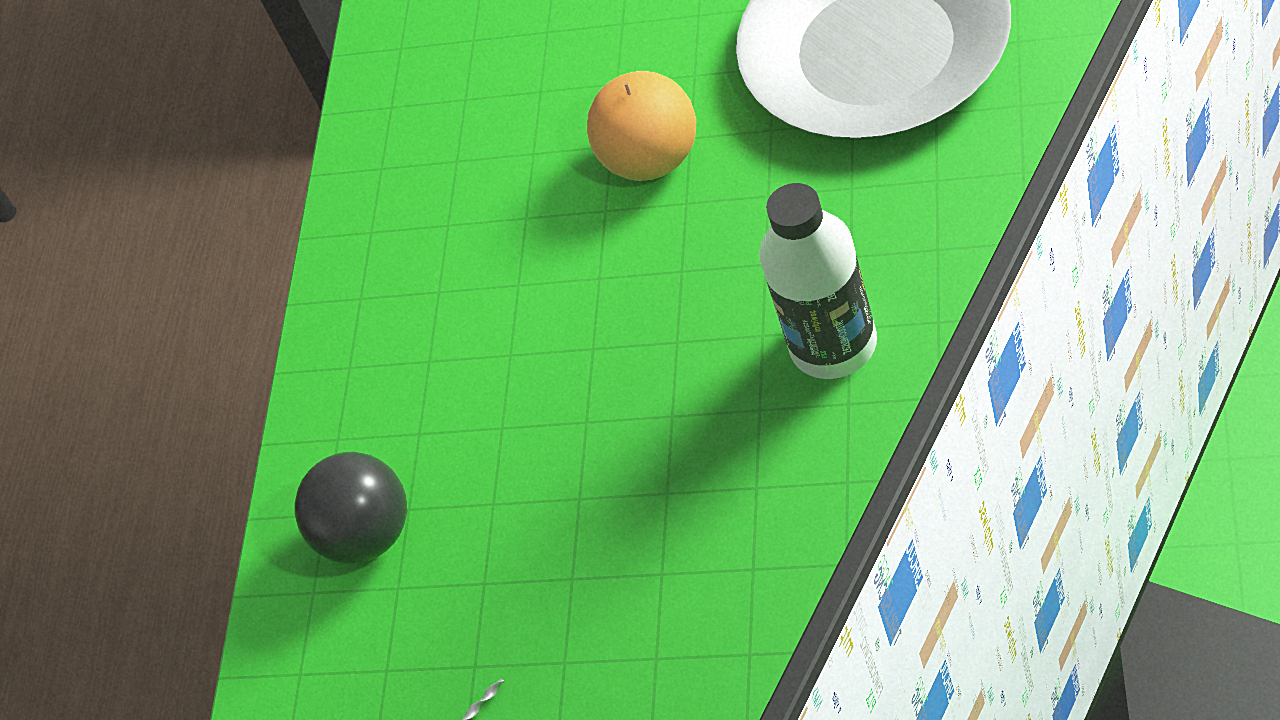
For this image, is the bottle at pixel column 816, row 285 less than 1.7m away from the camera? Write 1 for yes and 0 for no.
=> 1
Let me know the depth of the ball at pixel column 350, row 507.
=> ~1.29m.
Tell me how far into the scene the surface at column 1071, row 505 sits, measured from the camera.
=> ~0.89m.
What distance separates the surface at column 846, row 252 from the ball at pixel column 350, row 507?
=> ~0.32m.
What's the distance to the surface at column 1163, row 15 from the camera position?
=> ~0.81m.
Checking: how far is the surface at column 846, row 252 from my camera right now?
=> ~1.26m.
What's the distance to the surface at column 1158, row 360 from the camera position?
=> ~0.95m.
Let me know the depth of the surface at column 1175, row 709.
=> ~1.16m.
